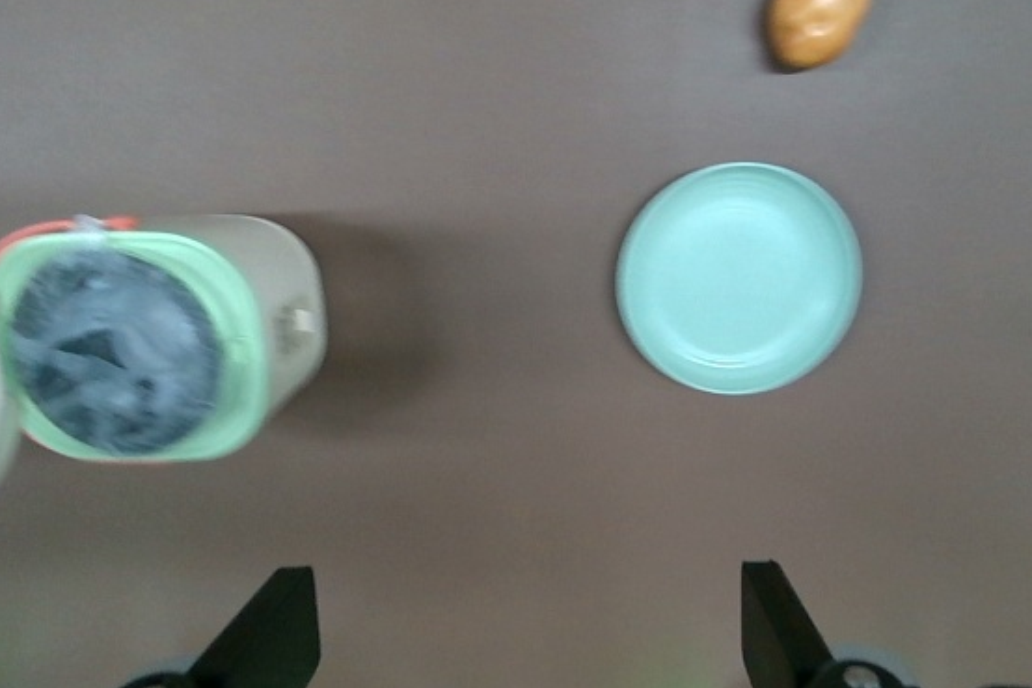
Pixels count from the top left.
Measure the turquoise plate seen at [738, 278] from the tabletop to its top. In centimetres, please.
2.4 cm
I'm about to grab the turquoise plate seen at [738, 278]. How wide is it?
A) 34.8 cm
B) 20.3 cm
B)
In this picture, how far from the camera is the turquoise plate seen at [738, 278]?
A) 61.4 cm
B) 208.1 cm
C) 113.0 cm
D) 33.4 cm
A)
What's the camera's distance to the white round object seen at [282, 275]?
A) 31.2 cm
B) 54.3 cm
B)
